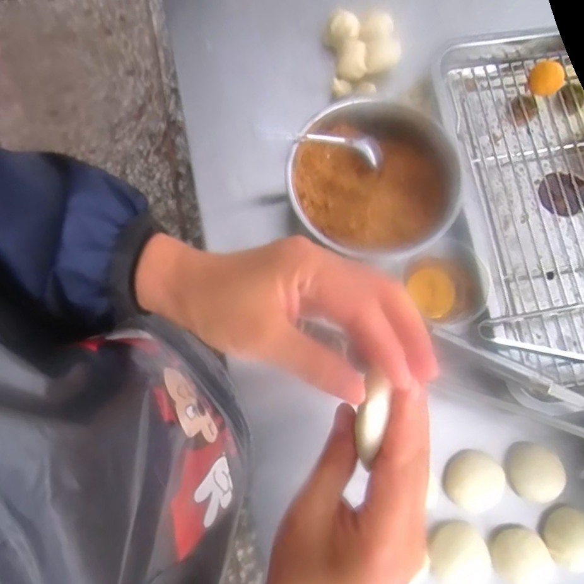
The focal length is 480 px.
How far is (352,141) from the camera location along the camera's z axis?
0.519m

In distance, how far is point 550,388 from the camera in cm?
44.4

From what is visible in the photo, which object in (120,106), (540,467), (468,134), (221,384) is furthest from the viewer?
(120,106)

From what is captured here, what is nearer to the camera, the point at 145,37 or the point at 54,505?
the point at 54,505

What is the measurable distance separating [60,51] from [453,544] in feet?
6.175

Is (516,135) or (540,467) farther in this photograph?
(516,135)

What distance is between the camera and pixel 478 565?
0.470 meters

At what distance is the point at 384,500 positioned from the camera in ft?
0.673

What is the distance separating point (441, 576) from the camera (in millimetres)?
467

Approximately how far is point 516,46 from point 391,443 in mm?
582

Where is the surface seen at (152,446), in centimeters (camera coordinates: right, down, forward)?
(-6.6, 7.3, 22.6)

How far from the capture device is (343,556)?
20.5 centimetres

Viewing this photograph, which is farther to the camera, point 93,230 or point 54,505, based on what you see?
point 93,230

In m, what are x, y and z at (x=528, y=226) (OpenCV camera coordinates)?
(0.277, -0.076, 0.557)

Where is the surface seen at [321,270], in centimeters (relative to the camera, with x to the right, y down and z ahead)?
(1.3, -1.0, 21.8)

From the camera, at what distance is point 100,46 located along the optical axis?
161.5 centimetres

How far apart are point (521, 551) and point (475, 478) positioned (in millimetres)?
80

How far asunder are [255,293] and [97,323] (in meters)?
0.104

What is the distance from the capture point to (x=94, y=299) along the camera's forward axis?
249 mm

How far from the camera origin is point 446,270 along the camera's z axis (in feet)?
1.718

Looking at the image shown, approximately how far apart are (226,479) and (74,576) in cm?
15.7

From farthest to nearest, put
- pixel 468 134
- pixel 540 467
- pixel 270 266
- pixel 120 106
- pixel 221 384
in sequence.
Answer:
pixel 120 106, pixel 468 134, pixel 540 467, pixel 221 384, pixel 270 266

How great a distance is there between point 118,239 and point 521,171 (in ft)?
1.659
